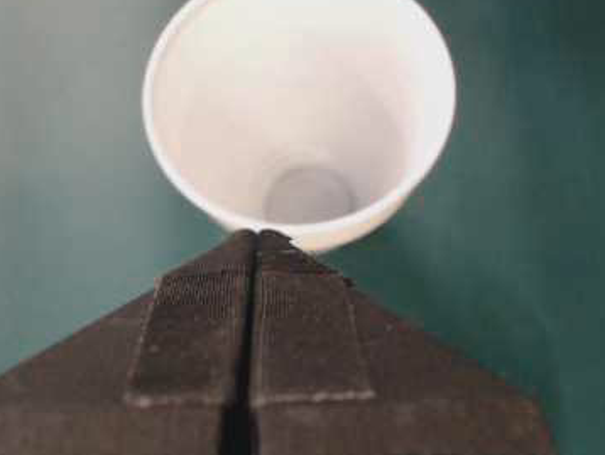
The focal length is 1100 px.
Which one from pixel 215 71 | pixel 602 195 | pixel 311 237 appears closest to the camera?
pixel 311 237

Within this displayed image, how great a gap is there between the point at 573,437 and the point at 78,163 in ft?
0.578

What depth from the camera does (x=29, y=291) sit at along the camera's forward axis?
34.2 cm

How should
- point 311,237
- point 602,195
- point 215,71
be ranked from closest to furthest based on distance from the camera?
point 311,237, point 215,71, point 602,195

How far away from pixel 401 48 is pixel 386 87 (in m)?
0.018

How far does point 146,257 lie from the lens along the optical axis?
343 mm

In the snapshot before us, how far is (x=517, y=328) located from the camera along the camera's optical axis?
0.327 metres

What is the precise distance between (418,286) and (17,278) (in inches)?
4.92

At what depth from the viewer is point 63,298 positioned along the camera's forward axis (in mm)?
340

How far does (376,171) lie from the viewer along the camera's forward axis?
0.339m

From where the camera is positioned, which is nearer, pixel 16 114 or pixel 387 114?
pixel 387 114

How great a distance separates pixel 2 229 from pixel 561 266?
6.92 inches

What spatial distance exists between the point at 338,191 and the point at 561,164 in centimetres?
7.1

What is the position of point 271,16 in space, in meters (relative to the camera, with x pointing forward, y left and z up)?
(0.305, 0.009, 0.058)

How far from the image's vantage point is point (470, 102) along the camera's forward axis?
0.358 m

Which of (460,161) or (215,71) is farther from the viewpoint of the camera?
(460,161)

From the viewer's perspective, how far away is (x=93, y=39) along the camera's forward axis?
1.234 feet

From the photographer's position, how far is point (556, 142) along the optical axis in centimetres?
35.0

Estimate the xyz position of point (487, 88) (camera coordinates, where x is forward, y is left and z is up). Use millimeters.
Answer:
(359, -60, 45)

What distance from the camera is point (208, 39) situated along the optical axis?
29.8 centimetres

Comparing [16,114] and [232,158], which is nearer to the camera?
[232,158]

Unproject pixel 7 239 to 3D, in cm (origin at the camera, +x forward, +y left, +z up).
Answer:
(34.9, 9.4, -0.4)
